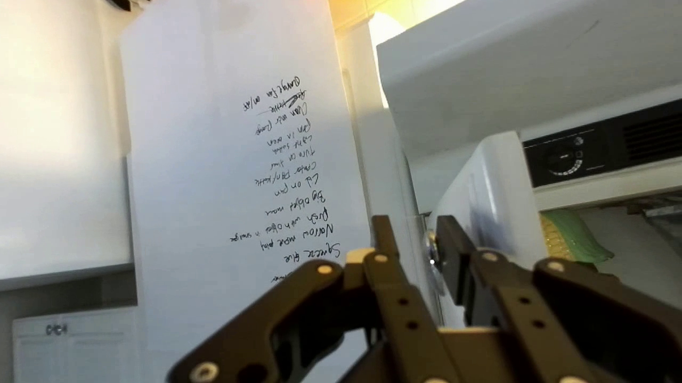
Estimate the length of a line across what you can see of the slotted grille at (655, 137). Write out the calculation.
Physical size: about 3.8 cm
Endpoints: (651, 120), (660, 159)
Size in the image = sqrt((660 - 651)^2 + (159 - 120)^2) = 40 px
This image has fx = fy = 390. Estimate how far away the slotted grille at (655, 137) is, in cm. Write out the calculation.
Distance from the camera = focal length * physical size / size in the image = 390 * 3.8 / 40 = 37.0 cm
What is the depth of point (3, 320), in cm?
129.1
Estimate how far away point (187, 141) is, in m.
0.795
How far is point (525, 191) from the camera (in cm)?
14.0
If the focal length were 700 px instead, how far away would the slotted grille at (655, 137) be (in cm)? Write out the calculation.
Distance from the camera = focal length * physical size / size in the image = 700 * 3.8 / 40 = 66.5 cm
